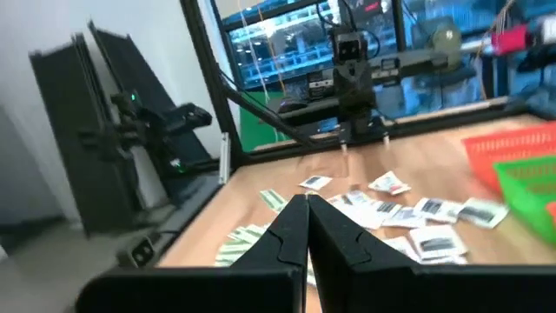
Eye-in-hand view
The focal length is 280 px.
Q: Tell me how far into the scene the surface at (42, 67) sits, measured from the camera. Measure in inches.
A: Close to 86 inches.
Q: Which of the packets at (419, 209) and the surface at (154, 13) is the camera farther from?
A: The more distant is the surface at (154, 13).
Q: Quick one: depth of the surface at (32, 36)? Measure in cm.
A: About 224 centimetres.
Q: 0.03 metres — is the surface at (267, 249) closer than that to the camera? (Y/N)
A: N.
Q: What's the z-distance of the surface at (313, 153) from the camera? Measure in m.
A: I'd say 0.77 metres.
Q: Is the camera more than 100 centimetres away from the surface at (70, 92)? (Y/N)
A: Y.
